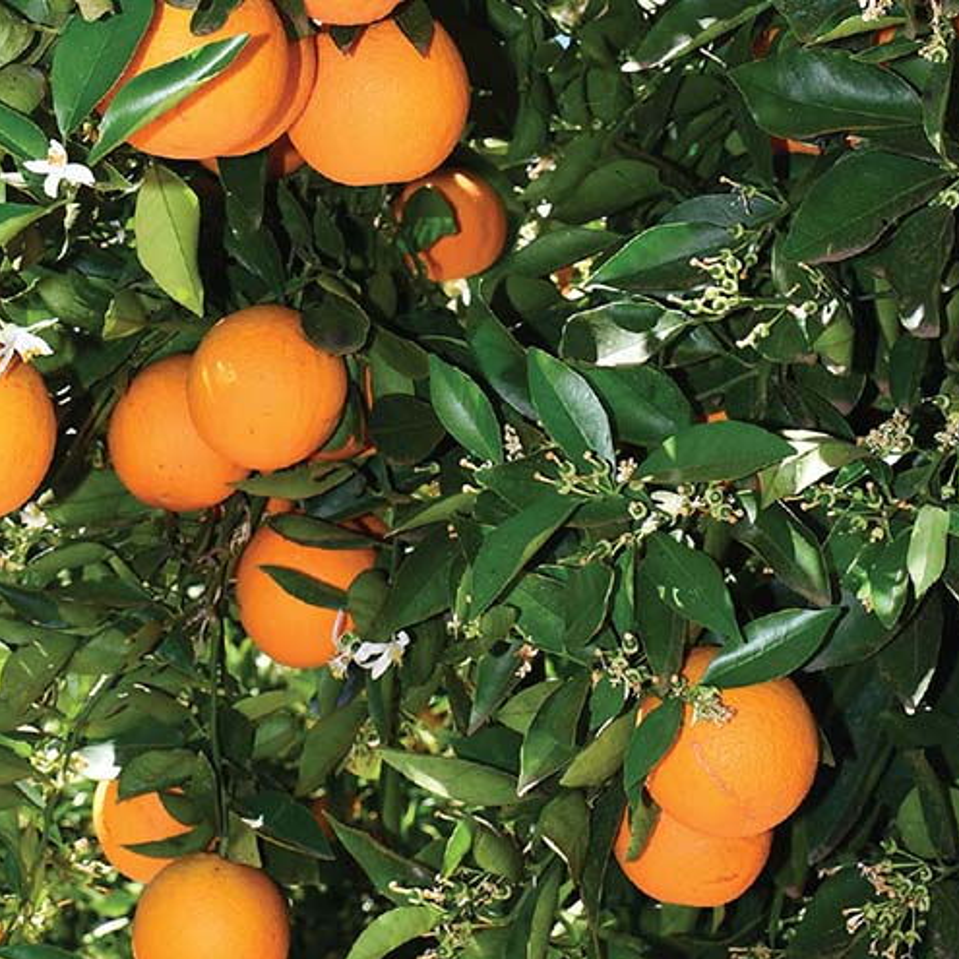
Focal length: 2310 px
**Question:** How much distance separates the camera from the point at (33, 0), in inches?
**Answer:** 37.5 in

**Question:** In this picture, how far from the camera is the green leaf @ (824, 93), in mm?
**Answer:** 979 mm

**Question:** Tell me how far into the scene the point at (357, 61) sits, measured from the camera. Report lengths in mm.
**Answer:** 1046 mm

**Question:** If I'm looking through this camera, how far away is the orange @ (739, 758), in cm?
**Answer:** 103.1 cm

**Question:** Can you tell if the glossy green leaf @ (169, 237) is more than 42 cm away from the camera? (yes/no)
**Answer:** Yes

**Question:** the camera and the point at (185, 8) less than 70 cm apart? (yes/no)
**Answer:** No

